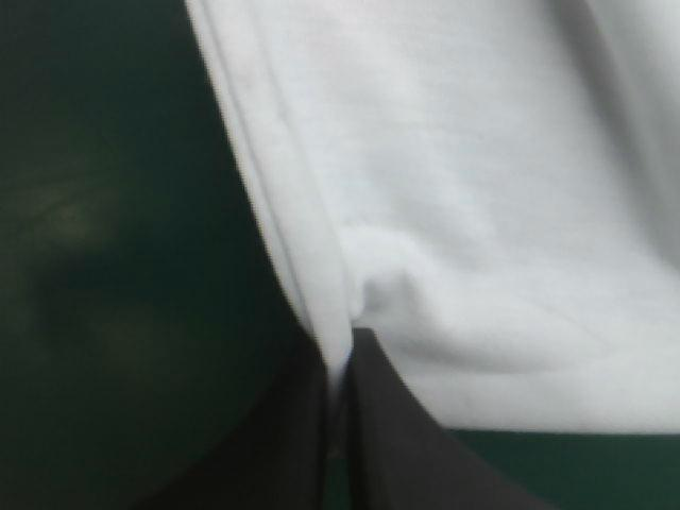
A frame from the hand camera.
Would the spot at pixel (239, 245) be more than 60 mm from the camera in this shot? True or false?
true
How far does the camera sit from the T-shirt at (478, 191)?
approximately 12.8 cm
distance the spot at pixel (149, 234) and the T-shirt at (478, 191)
approximately 7.6 cm
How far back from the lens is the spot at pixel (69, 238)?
approximately 10.9 cm
